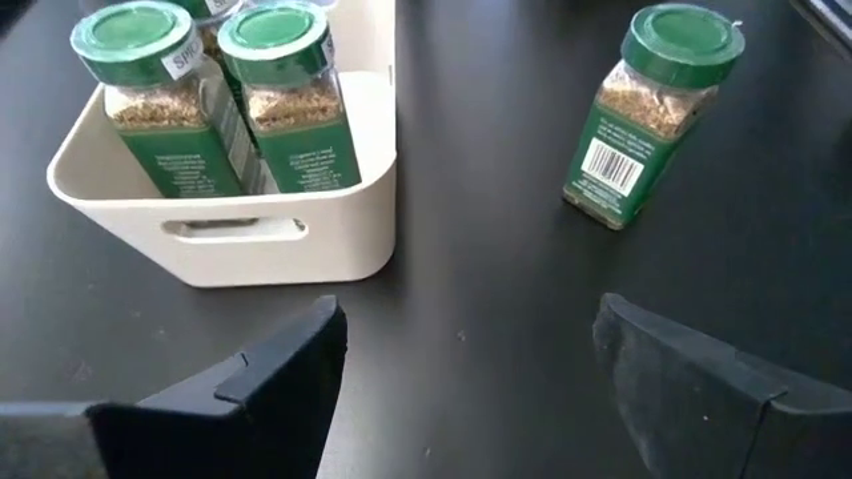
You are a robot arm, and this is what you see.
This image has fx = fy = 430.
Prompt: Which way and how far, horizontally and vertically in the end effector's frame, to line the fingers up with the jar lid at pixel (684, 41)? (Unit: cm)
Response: Right by 9.1 cm and up by 7.3 cm

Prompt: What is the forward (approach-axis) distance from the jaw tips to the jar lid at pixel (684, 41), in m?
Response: 0.091 m

